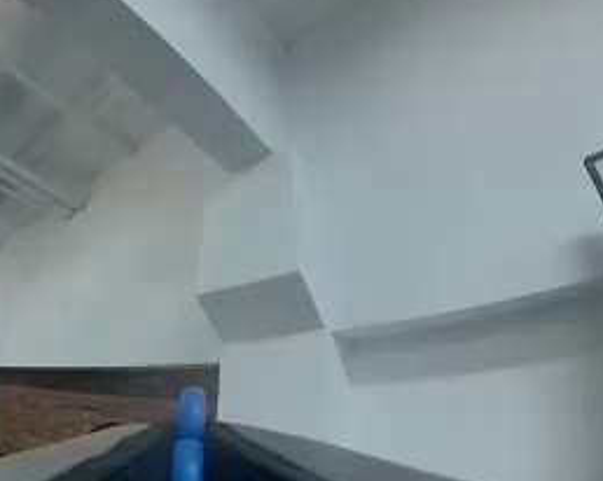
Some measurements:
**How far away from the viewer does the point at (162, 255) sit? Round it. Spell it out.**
one hundred sixty-nine centimetres

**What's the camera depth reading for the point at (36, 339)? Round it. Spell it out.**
one hundred ninety-five centimetres

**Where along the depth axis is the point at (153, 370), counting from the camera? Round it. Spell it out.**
one hundred fifty-four centimetres

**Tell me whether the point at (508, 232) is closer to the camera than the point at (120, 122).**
yes

